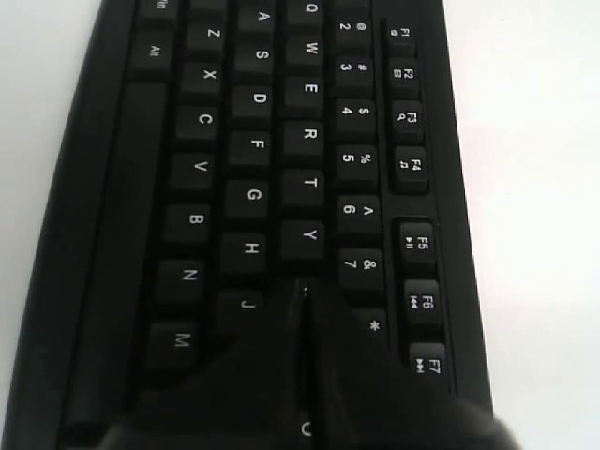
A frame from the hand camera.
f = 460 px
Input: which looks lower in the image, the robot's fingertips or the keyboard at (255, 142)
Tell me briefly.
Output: In the image, the robot's fingertips appear lower than the keyboard at (255, 142).
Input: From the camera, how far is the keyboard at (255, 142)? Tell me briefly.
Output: About 163 millimeters.
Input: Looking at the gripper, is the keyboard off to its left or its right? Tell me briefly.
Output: Easy: left.
